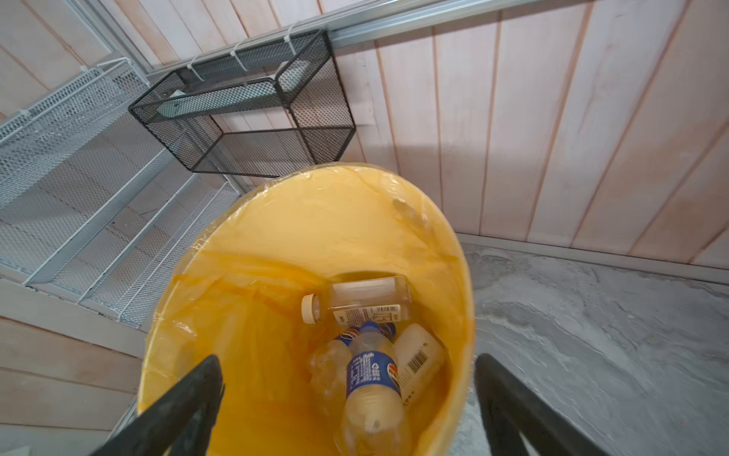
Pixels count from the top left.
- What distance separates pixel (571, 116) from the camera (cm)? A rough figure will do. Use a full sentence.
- Pixel (571, 116) appears at a camera distance of 31 cm.
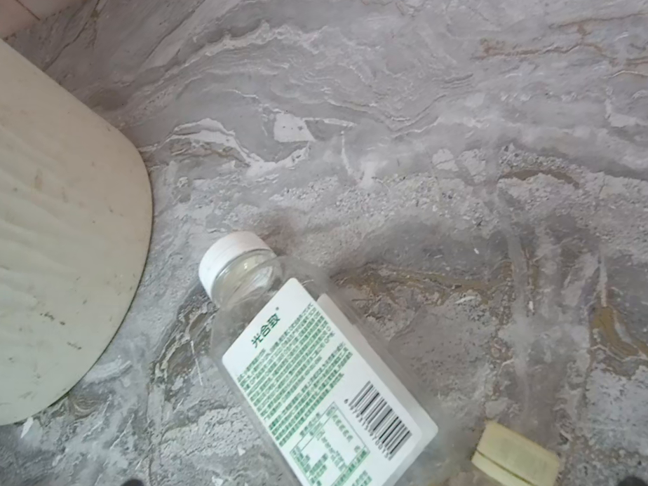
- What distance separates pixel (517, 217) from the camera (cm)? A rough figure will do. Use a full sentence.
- Pixel (517, 217) appears at a camera distance of 23 cm.
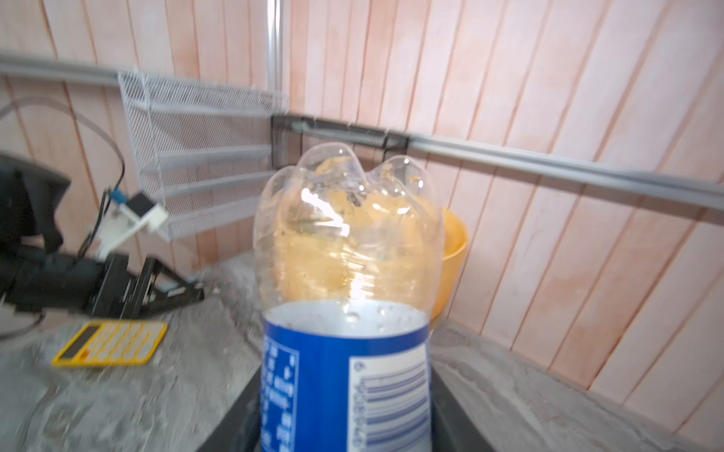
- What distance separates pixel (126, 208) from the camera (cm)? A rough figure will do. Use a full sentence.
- Pixel (126, 208) appears at a camera distance of 31 cm.
